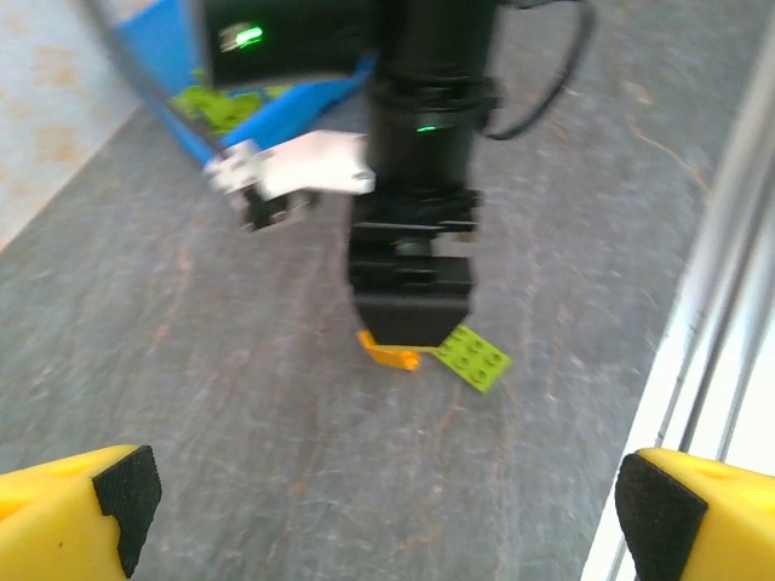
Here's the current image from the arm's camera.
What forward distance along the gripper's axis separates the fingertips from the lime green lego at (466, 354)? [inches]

8.9 inches

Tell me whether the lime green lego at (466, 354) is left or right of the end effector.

right

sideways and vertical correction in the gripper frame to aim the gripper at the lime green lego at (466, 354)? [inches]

right 2.3 inches, down 4.8 inches

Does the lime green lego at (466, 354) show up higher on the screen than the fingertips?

yes

